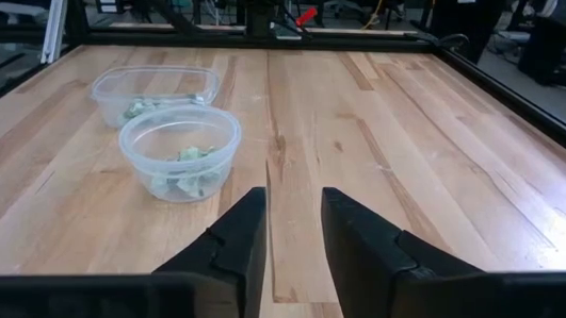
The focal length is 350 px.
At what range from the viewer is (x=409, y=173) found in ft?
1.18

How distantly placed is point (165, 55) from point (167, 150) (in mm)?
339

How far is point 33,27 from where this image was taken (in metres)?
0.66

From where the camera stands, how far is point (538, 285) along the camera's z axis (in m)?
0.04

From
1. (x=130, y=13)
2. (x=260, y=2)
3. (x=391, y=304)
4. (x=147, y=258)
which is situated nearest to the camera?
(x=391, y=304)

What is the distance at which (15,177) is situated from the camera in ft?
1.03

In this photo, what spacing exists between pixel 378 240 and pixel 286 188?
0.26 m

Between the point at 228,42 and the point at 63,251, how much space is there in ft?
1.73

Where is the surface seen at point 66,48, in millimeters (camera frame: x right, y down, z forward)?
(-407, -209, 621)

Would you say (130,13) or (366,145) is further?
(130,13)

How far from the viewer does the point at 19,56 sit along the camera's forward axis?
579 mm

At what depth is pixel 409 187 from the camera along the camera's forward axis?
0.34 m

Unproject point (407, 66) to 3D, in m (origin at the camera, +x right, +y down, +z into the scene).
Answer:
(0.231, -0.172, 0.643)

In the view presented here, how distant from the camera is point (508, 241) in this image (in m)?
0.29

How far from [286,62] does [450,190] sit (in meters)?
0.39

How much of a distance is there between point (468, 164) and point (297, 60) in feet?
1.20

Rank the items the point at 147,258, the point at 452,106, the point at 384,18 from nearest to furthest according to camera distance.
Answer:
the point at 147,258
the point at 452,106
the point at 384,18

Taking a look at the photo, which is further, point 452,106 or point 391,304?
point 452,106

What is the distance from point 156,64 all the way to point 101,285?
617 millimetres

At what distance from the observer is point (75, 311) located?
0.108 ft

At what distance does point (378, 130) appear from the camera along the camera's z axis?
1.427 feet

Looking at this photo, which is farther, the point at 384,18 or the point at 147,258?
the point at 384,18

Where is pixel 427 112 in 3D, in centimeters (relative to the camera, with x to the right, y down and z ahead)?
(20.2, -6.6, 48.7)
